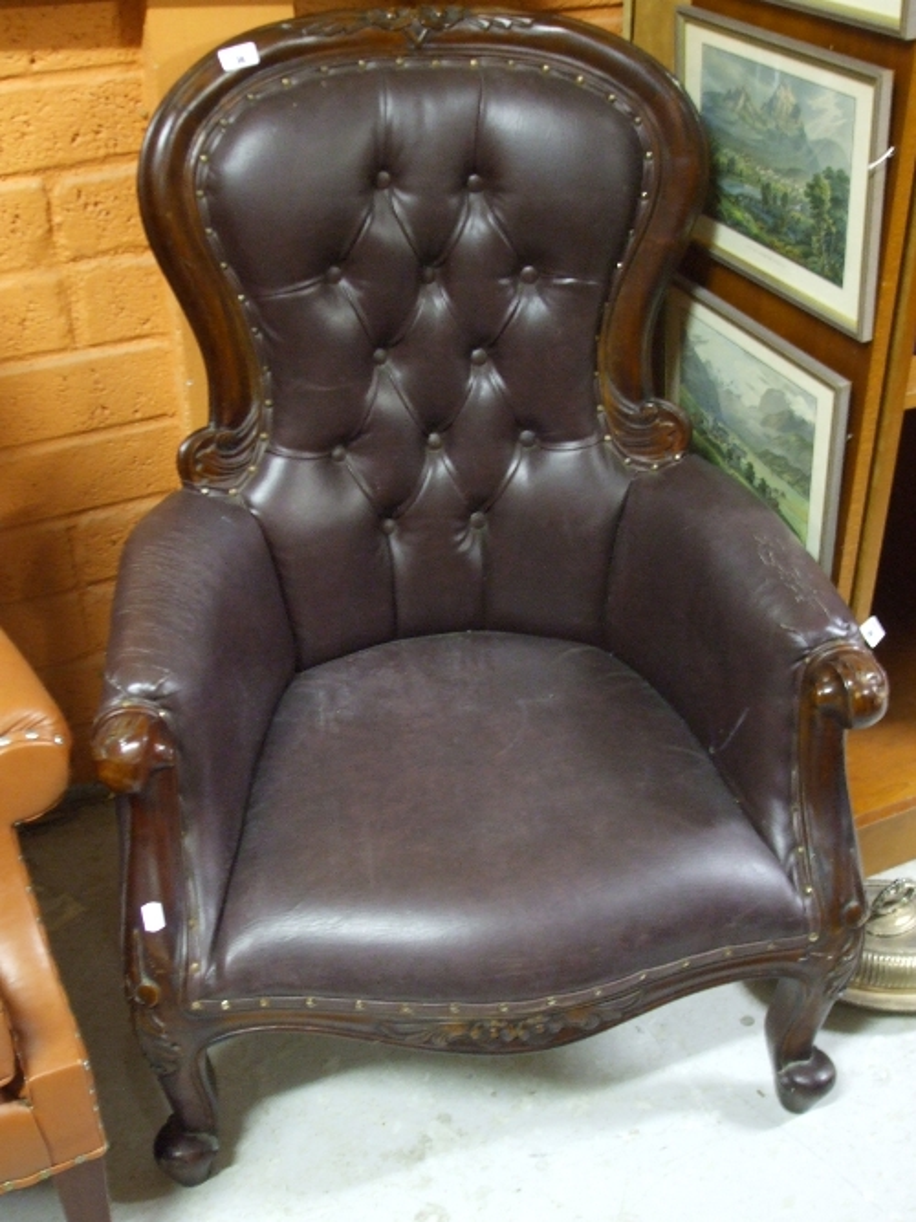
Estimate the carved mahogany frame located at (425, 41)'s real width, not how big it looks in the image. In m, please. Format: JSON
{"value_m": 0.57}
would the leather seat cushion located at (482, 830) be more than 0.3 m across
Format: JSON
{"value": true}
What's the distance to the carved mahogany frame located at (425, 41) from the camera position, in m? Format: JSON
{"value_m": 1.96}
What's larger, the button-tufted backrest located at (425, 332) or the framed landscape painting located at (792, 162)? Format: JSON
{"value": "button-tufted backrest"}
please estimate depth for the framed landscape painting located at (792, 162)
In m, please. Format: JSON
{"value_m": 1.92}
